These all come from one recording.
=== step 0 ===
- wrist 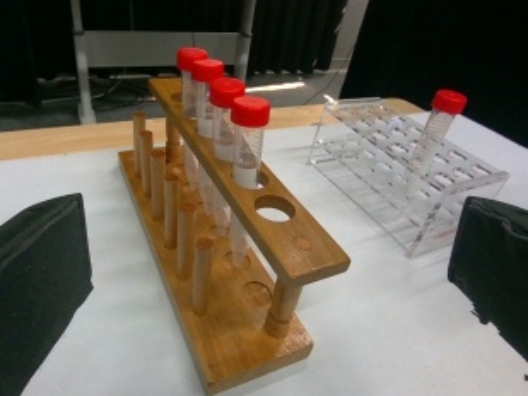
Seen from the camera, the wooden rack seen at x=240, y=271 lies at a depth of 255 millimetres.
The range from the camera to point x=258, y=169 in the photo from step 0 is 215 millimetres.
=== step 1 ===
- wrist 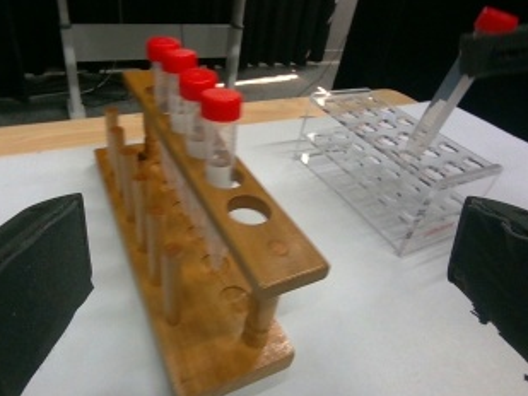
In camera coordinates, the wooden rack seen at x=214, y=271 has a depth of 241 millimetres.
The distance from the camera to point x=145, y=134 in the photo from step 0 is 272 millimetres.
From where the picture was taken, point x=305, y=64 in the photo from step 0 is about 2600 millimetres away.
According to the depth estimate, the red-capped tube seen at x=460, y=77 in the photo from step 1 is 255 millimetres from the camera.
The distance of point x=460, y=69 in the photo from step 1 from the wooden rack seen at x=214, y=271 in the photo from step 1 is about 206 millimetres.
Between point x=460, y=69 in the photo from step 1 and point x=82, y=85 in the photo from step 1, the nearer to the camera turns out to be point x=460, y=69 in the photo from step 1.
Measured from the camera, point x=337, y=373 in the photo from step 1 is 219 millimetres away.
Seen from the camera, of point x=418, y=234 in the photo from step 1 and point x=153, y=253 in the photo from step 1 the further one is point x=418, y=234 in the photo from step 1.
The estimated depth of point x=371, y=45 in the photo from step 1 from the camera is 1457 millimetres.
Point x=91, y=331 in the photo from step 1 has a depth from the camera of 208 millimetres.
